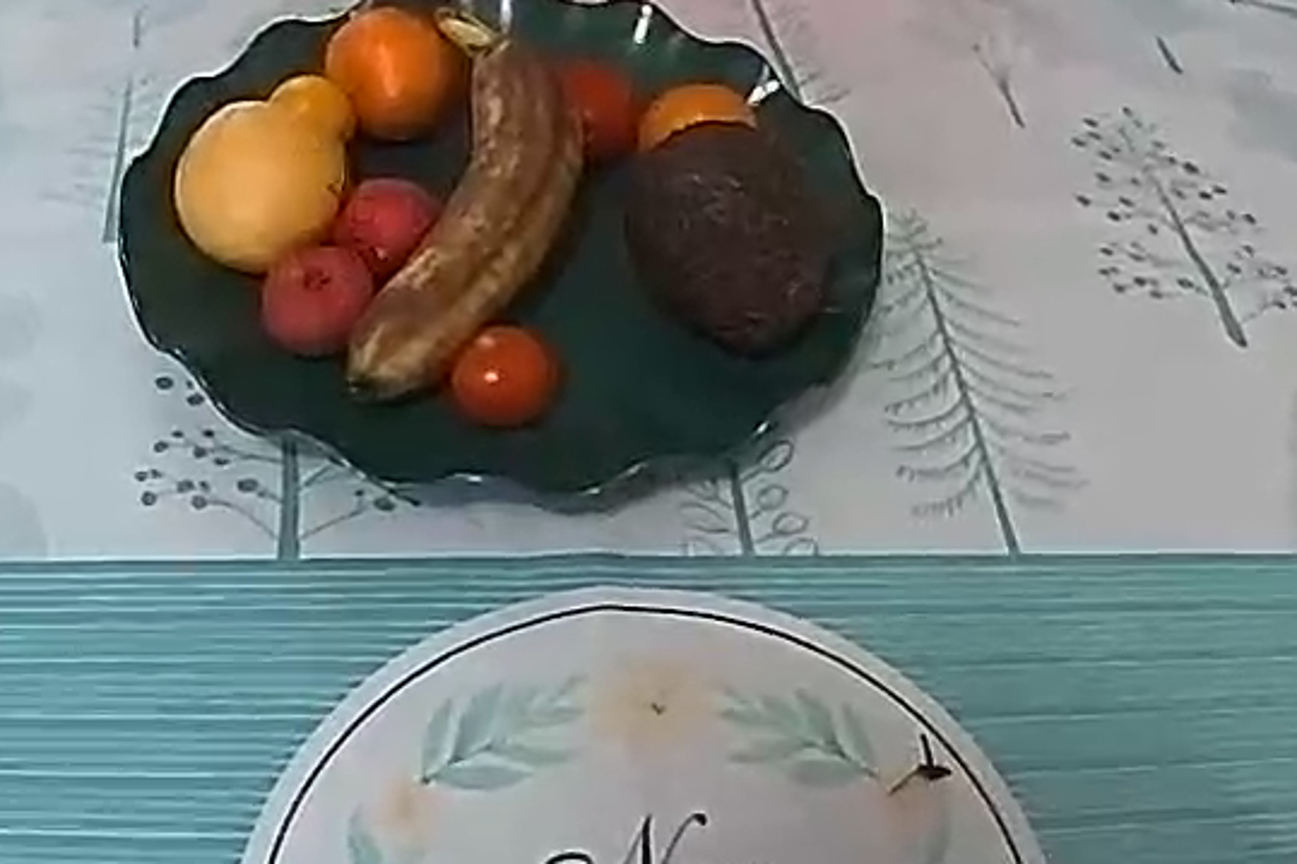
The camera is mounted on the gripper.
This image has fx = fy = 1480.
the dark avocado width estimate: 6 cm.
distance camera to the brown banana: 44 cm.
